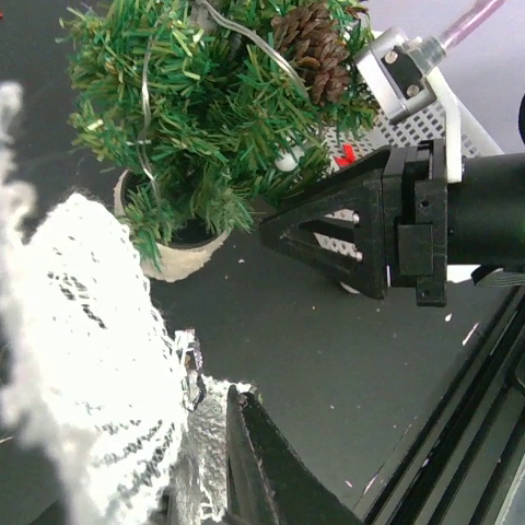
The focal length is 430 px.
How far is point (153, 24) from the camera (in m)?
0.214
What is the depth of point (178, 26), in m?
0.210
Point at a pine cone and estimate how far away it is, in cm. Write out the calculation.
Location: (306, 37)
Endpoints: (293, 65), (344, 42)
Apparent span = sqrt((344 - 293)**2 + (65 - 42)**2) = 56 px
True span ~ 2.9 cm
Depth = focal length * true span / apparent span = 430 * 2.9 / 56 = 22.3 cm
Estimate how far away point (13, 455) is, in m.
0.295
